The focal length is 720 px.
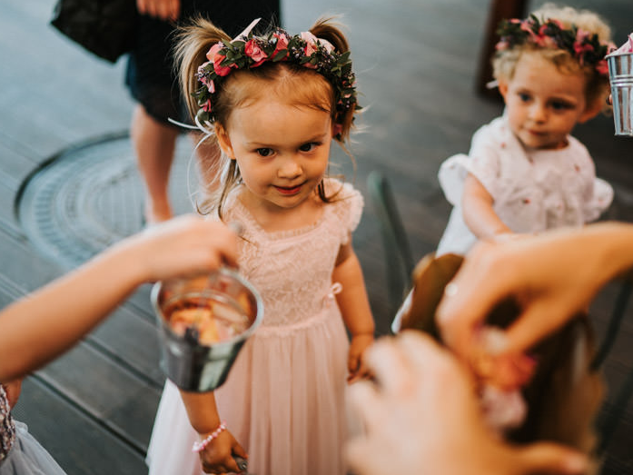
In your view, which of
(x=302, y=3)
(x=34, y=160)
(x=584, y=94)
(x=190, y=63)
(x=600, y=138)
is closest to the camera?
(x=190, y=63)

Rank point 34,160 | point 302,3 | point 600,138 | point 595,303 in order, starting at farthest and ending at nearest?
point 302,3
point 600,138
point 34,160
point 595,303

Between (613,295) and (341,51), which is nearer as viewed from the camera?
(341,51)

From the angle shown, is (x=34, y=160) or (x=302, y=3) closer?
(x=34, y=160)

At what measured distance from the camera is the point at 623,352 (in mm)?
2035

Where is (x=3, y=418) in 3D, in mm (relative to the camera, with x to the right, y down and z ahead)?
(-464, 268, 1073)

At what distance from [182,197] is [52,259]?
498 millimetres

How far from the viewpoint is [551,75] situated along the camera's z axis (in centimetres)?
159

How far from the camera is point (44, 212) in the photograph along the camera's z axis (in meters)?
2.41

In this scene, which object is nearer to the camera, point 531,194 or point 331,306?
point 331,306

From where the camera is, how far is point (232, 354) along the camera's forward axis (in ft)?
2.46

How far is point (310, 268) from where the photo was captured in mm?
1307

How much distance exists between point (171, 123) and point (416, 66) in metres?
1.91

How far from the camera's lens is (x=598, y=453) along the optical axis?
23.3 inches

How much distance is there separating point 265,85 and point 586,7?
373 centimetres

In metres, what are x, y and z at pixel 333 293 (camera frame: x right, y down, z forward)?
(0.03, 0.11, 1.39)

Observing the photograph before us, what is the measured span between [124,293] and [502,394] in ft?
1.22

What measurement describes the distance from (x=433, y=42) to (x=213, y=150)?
2571 mm

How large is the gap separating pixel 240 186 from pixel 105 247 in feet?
3.54

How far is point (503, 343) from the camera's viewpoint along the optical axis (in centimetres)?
61

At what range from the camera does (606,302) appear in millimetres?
2268

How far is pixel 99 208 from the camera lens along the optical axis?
2438mm

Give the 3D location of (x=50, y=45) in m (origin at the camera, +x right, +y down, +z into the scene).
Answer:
(-1.26, -0.91, 3.46)
